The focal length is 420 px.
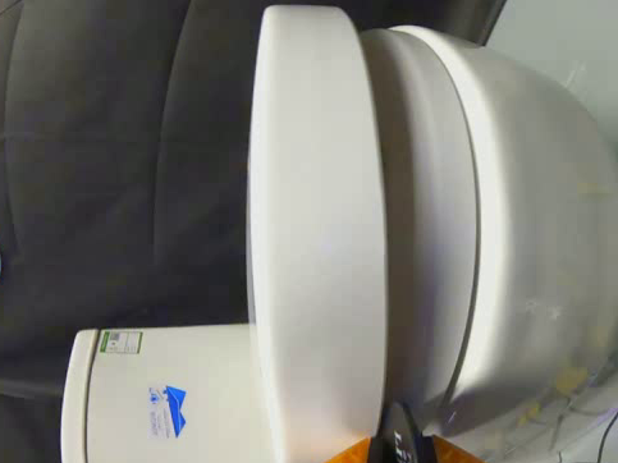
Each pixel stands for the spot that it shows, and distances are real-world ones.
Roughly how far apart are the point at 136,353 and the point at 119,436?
0.140 metres

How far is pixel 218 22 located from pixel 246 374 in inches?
26.33

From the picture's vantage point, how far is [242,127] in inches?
31.92

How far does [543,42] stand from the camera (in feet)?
1.674

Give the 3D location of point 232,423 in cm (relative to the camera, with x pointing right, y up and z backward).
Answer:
(-10.2, -25.3, -44.1)

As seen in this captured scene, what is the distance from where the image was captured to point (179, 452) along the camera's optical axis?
403mm

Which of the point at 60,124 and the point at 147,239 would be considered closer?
the point at 60,124

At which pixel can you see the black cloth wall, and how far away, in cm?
(110, 114), 73.4 cm

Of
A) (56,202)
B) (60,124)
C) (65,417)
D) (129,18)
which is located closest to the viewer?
(65,417)

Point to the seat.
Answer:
[425,229]

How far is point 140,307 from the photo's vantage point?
3.405 ft

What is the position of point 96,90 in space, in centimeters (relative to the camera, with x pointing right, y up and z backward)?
(-42.7, 31.7, -69.7)

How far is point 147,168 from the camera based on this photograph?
2.694ft

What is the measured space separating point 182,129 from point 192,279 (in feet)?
1.412

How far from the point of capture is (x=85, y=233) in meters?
0.878

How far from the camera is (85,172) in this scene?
2.601ft

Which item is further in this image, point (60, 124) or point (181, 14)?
point (60, 124)

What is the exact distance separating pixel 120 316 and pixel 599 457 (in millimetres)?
1110

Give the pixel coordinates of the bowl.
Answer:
[553,243]

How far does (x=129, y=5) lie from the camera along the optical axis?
60.9 centimetres

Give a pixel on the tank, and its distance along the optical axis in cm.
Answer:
(164, 432), 42.1 cm
